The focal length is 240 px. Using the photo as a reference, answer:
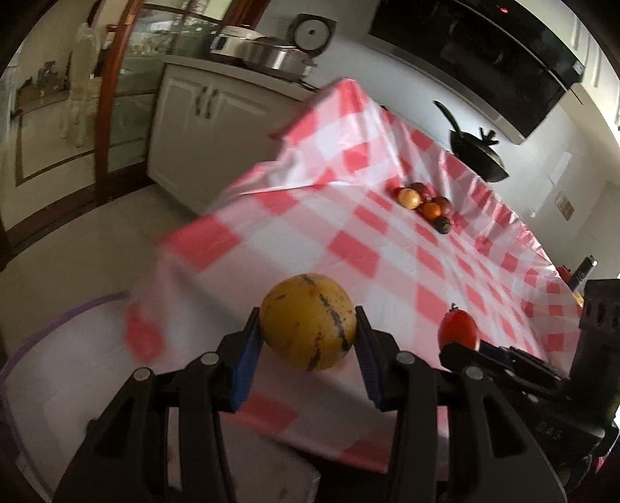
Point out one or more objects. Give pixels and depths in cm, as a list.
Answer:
- yellow fruit [308, 321]: 9.1 cm

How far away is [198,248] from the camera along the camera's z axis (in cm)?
16.4

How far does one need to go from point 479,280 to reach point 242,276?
0.480m

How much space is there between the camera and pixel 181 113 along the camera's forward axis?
824mm

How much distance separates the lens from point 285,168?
10.47 inches

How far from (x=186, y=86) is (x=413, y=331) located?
1.157 metres

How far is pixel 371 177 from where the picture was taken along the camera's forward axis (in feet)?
1.485

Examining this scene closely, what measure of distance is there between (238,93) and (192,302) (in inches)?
32.88

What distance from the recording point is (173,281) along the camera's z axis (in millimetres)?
143

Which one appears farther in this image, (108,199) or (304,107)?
(108,199)

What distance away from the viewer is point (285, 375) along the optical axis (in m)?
0.141

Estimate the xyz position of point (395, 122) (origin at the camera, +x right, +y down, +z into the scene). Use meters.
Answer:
(0.229, -0.351, 0.532)

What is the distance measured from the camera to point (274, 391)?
14.5 centimetres

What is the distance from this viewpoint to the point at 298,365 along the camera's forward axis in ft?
0.316

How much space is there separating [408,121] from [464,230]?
0.724 metres

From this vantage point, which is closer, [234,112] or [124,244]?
[234,112]

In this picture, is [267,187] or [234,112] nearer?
[267,187]

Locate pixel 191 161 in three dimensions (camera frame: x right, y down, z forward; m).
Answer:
(-0.528, -0.419, 0.923)
